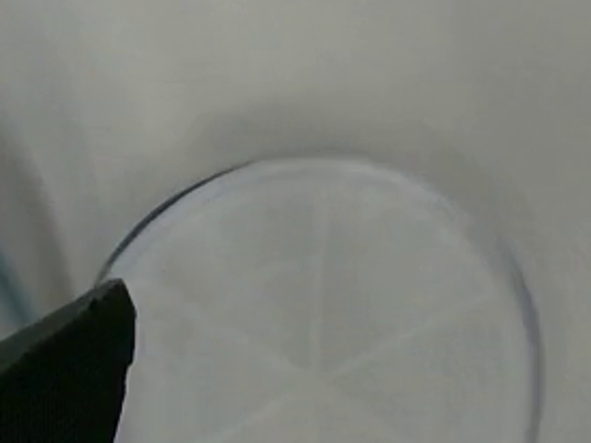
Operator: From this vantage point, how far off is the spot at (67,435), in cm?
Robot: ~12.4 centimetres
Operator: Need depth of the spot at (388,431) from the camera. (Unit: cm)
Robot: ~31.2 centimetres
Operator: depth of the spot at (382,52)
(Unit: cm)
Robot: ~32.5 centimetres
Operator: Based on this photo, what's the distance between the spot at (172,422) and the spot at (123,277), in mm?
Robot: ~55 millimetres
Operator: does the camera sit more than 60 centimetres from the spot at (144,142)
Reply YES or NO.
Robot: NO
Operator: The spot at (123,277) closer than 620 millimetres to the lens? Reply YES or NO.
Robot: YES
